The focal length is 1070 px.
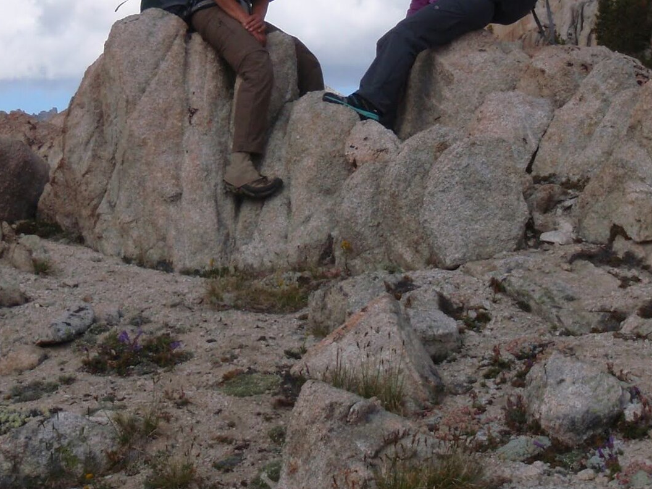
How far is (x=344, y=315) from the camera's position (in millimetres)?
8911

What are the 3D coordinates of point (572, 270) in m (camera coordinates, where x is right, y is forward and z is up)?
(2.07, 9.16, -0.21)

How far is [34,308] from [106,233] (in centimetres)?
220

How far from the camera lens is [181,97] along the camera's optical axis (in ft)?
39.4

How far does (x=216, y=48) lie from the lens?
39.7ft

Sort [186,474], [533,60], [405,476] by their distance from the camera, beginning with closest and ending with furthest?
[405,476] < [186,474] < [533,60]

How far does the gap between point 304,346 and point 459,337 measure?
4.45 ft

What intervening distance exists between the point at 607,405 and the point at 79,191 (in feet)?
24.6

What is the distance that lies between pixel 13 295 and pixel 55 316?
70 cm

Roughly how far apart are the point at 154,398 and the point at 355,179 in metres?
3.59

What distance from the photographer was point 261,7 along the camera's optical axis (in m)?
12.4

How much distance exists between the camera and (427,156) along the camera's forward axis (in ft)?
34.2

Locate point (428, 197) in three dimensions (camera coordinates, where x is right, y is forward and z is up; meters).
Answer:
(0.96, 10.20, 0.46)

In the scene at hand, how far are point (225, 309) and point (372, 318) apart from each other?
2.78 metres

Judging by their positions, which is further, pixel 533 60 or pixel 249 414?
pixel 533 60

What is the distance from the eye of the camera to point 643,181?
937cm

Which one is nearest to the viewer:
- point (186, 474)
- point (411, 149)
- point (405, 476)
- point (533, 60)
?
point (405, 476)

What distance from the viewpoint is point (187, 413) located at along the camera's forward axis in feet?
25.8

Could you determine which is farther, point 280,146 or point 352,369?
point 280,146

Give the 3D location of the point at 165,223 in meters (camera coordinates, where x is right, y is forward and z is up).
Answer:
(-1.77, 11.77, 0.23)

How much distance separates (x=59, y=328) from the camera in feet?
30.6

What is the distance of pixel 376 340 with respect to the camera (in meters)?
7.44
